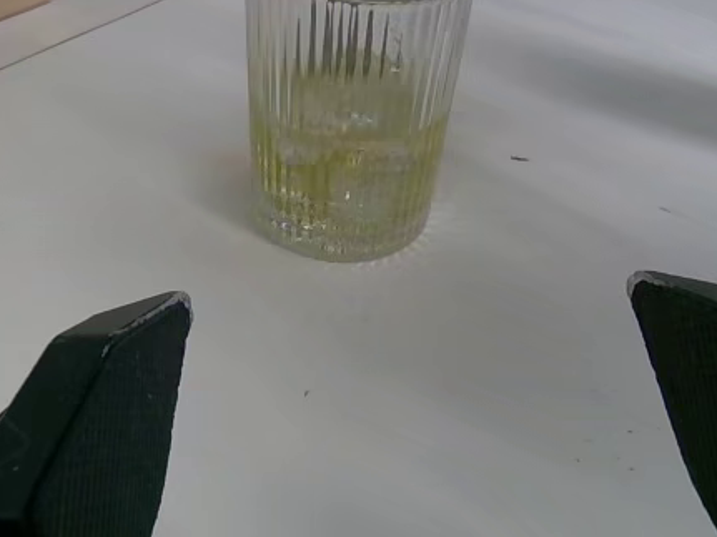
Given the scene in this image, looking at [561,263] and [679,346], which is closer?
[679,346]

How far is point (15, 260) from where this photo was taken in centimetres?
22.3

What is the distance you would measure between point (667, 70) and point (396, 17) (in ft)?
0.763

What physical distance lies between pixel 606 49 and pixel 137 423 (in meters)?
0.358

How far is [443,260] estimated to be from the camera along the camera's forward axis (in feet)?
0.782

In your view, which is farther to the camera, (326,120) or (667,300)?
(326,120)

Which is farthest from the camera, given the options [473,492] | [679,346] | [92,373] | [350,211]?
[350,211]

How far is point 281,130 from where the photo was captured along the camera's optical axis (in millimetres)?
207

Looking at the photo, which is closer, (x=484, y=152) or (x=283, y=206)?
(x=283, y=206)

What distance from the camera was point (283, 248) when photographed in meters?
0.238

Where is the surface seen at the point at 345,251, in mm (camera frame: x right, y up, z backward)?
(-5, 6, -233)

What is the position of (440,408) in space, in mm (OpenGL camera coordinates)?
(24, -40, -192)

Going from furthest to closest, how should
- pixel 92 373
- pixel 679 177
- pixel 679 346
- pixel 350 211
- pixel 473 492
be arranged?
pixel 679 177 > pixel 350 211 > pixel 473 492 > pixel 679 346 > pixel 92 373

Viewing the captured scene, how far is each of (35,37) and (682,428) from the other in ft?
1.148

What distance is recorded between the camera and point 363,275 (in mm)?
231

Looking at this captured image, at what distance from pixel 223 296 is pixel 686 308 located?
6.29 inches

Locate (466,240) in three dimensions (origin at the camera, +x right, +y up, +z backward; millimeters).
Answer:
(40, 11, -246)

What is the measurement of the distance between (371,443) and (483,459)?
31 millimetres

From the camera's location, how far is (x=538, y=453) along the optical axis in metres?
0.182

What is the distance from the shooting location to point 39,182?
9.98 inches

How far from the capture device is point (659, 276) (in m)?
0.097

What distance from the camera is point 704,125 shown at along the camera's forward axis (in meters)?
0.312

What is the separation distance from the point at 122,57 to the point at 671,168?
266mm
